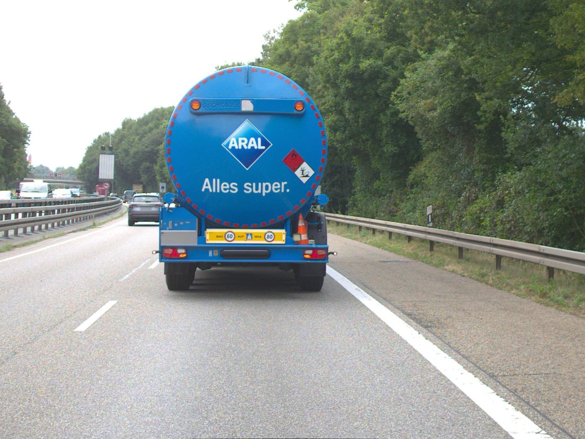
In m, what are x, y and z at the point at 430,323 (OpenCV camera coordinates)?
(1.65, 1.24, 15.04)

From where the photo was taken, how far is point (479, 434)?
26.7ft

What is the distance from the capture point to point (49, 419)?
27.7 ft

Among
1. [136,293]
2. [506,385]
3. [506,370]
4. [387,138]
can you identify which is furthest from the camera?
[387,138]

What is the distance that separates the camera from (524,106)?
36.4m

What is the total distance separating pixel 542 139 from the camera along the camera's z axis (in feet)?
119

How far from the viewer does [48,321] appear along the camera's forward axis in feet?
48.1

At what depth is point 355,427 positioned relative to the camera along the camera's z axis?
329 inches

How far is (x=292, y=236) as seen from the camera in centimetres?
1735

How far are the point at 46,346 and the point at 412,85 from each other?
36810 mm

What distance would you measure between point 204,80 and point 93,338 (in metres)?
5.46

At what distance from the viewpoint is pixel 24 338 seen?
12998 millimetres

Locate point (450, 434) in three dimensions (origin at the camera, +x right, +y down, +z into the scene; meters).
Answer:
(1.03, 1.38, 8.14)

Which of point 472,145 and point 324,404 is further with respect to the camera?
point 472,145

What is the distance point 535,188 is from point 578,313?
1826cm

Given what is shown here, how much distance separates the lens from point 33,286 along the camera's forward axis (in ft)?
65.0

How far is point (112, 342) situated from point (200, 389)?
3170mm

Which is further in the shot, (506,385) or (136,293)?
(136,293)

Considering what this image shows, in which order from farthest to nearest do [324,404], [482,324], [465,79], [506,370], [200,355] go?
[465,79], [482,324], [200,355], [506,370], [324,404]

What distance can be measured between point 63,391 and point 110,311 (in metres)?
6.33

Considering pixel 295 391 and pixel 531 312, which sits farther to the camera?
pixel 531 312

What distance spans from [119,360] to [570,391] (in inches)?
159

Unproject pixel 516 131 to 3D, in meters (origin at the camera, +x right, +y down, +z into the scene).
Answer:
(6.60, -2.57, 37.02)
